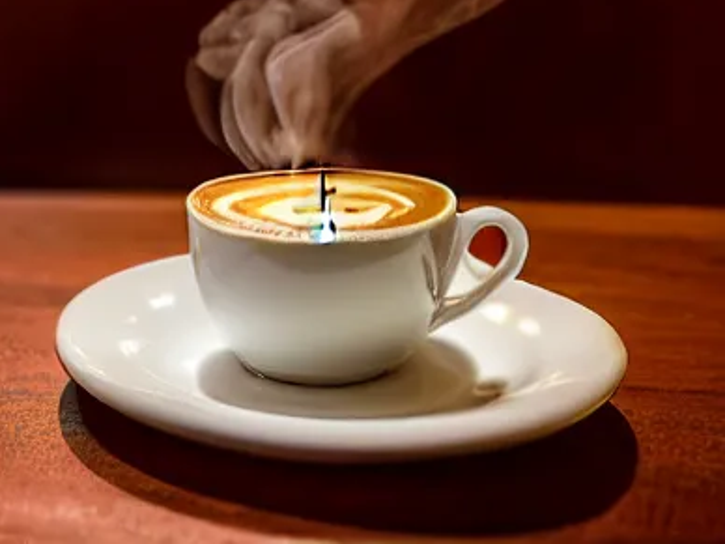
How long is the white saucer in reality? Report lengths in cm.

About 16.3 cm.

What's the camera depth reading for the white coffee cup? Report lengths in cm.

About 53.3 cm.

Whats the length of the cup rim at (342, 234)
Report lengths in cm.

About 7.9 cm.

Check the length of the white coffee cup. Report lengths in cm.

About 9.4 cm.

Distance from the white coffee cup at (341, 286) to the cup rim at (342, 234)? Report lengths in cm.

About 1.7 cm.

